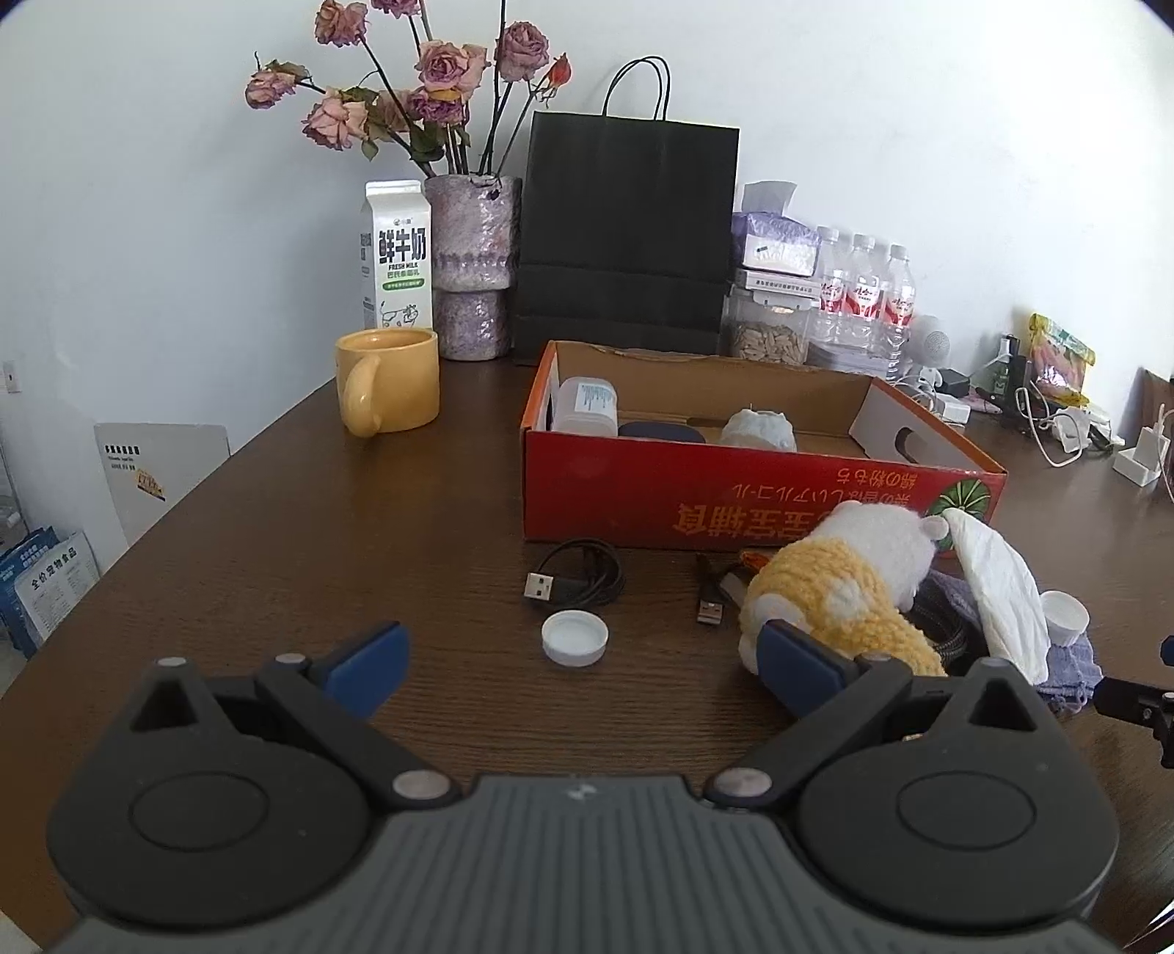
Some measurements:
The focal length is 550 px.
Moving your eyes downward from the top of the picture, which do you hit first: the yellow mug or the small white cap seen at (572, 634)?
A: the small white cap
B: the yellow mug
B

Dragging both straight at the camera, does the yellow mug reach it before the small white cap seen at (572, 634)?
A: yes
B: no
B

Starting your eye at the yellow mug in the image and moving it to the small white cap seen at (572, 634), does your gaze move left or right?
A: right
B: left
A

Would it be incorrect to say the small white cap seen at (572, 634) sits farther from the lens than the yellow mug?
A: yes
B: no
A

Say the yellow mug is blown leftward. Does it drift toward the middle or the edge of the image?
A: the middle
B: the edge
B

